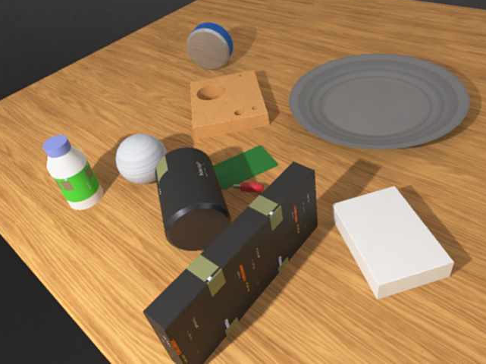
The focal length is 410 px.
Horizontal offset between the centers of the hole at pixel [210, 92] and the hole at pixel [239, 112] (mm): 86 millimetres
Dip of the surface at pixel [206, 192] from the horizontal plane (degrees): 32°
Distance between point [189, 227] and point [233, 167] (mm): 154 millimetres
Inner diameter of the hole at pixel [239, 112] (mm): 15 millimetres
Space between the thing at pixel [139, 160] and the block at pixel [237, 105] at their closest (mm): 62 millimetres
